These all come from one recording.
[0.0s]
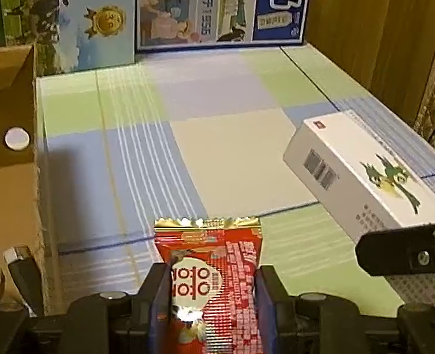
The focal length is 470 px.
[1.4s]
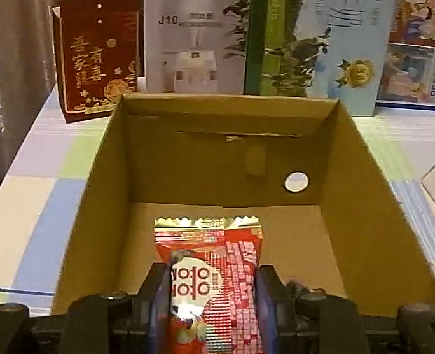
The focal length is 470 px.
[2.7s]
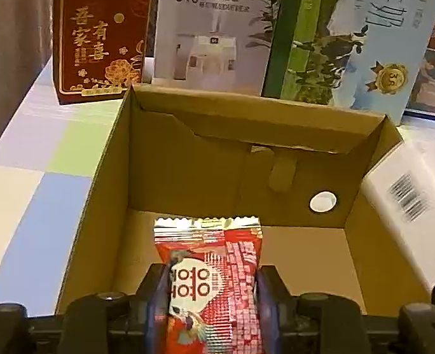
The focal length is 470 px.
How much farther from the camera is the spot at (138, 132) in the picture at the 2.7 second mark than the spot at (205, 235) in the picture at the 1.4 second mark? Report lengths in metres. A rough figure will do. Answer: 0.20 metres
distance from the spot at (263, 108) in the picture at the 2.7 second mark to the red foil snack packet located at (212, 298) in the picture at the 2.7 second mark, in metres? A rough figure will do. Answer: 0.24 metres
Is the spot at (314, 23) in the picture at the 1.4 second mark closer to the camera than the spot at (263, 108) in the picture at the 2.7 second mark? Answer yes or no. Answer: no
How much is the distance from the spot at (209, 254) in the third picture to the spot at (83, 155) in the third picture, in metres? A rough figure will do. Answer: 0.35 metres
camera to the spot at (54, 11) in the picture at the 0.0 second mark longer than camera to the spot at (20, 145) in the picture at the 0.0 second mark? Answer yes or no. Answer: yes
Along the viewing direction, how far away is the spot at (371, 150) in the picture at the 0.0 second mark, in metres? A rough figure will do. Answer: 0.21 metres
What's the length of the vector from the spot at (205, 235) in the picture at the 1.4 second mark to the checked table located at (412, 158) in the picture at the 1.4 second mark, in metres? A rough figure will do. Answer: 0.51 metres
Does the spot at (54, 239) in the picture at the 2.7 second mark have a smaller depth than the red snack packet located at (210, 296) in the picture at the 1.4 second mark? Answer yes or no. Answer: no
